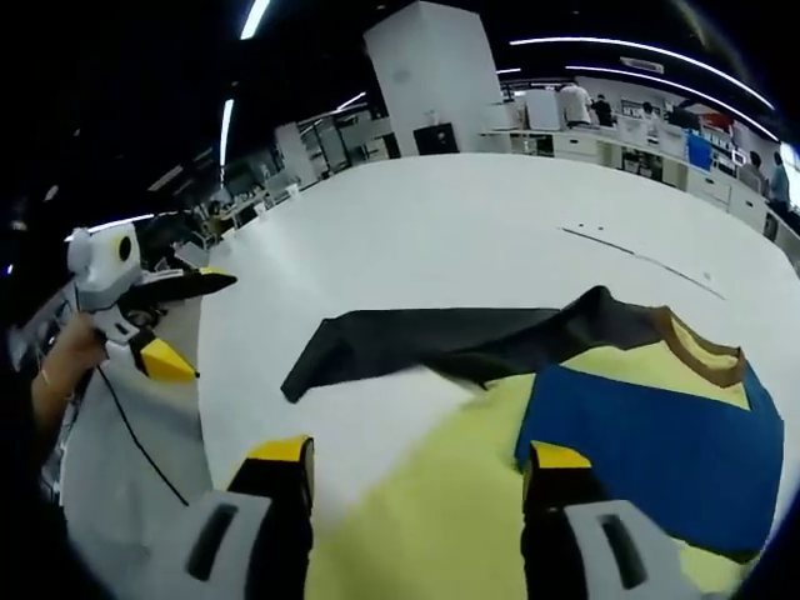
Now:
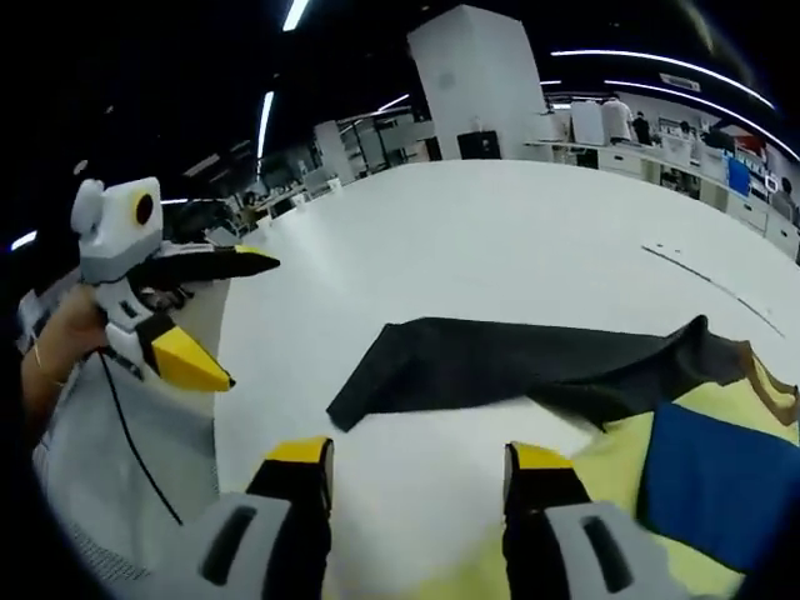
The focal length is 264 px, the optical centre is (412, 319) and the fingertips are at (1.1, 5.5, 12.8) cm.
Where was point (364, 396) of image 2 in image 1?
[307, 375]
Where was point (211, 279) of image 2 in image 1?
[183, 298]
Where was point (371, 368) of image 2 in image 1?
[312, 353]
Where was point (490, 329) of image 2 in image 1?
[401, 315]
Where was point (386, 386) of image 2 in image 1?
[322, 366]
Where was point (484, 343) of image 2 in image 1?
[396, 327]
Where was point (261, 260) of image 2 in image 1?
[222, 279]
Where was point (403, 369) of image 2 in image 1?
[333, 352]
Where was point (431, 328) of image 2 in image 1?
[358, 319]
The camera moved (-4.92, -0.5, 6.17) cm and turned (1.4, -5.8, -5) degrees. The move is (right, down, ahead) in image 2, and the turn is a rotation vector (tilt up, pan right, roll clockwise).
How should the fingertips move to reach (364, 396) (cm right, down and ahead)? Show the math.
Match in image 1: (307, 375)
Lens distortion: too large to triangulate
Depth by eye: about 19.6 cm
Right of the camera: about -3.7 cm
Down from the camera: about 6.0 cm
From the fingertips = (right, down, depth) - fingertips = (-3.7, 6.0, 19.6) - (1.1, 5.5, 12.8) = (-4.8, 0.5, 6.8) cm
Between the fingers? no
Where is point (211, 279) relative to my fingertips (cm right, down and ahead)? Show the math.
Match in image 1: (183, 298)
Lens distortion: too large to triangulate
Depth by eye: about 18.0 cm
Right of the camera: about -17.6 cm
Down from the camera: about -3.5 cm
From the fingertips = (right, down, depth) - fingertips = (-17.6, -3.5, 18.0) - (1.1, 5.5, 12.8) = (-18.7, -9.0, 5.2) cm
Between the fingers? no
